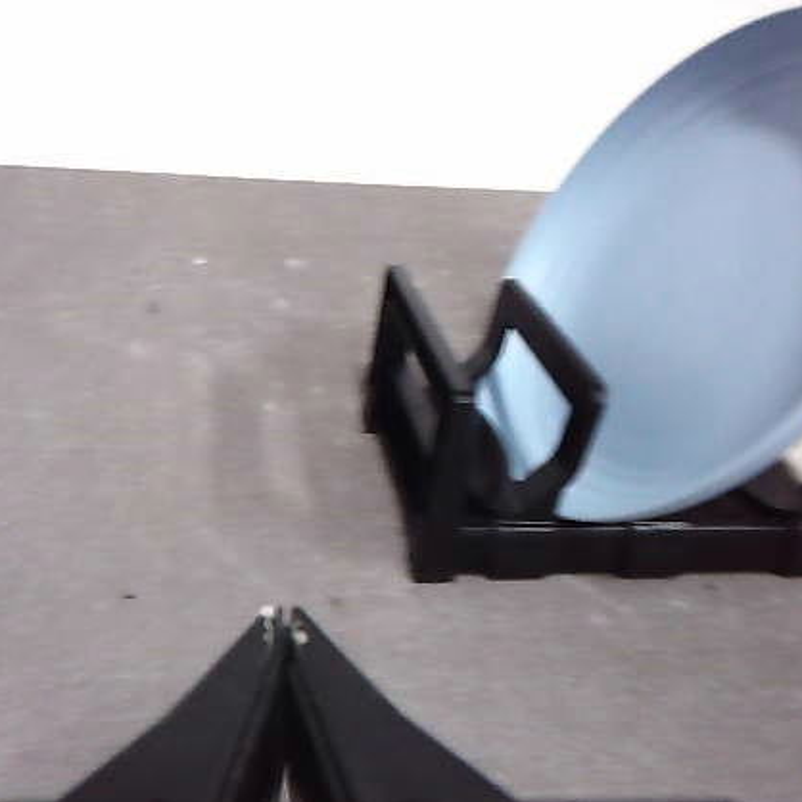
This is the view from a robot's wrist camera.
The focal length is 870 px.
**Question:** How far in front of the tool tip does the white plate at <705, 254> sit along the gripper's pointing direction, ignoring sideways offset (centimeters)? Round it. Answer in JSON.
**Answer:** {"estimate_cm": 23}

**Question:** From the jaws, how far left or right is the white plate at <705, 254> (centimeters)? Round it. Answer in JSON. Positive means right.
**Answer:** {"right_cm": 16}

